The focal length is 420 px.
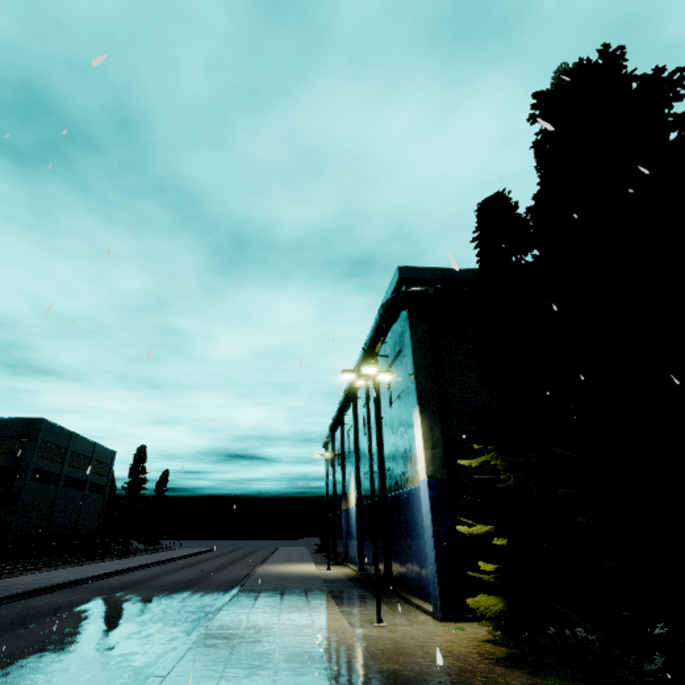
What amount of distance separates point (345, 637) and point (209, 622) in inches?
210

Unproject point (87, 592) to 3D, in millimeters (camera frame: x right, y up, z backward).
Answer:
(-15262, -14850, -25019)

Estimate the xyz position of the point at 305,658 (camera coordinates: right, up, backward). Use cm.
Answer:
(-102, -834, -1156)

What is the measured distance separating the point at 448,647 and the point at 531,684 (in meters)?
3.53

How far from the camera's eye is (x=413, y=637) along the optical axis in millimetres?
14673

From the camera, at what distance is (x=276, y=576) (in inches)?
1233

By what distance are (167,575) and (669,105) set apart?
4120 cm

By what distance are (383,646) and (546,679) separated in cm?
470

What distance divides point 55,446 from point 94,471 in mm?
13289

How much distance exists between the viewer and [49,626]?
16138 mm

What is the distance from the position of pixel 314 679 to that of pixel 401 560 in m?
15.8

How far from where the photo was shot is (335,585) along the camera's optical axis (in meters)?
27.9

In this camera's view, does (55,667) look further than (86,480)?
No

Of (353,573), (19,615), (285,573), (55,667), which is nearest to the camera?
(55,667)

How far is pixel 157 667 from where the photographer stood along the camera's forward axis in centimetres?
1129

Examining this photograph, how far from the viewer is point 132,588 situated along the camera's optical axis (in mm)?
26825

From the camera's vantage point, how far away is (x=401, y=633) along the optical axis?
602 inches

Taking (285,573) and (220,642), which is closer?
(220,642)

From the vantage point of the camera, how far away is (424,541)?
817 inches

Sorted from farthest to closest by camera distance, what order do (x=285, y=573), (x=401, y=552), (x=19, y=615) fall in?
1. (x=285, y=573)
2. (x=401, y=552)
3. (x=19, y=615)

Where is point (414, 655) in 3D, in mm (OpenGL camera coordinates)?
(1991, -8829, -12522)

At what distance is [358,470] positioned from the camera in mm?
38410

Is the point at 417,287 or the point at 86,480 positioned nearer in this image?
the point at 417,287
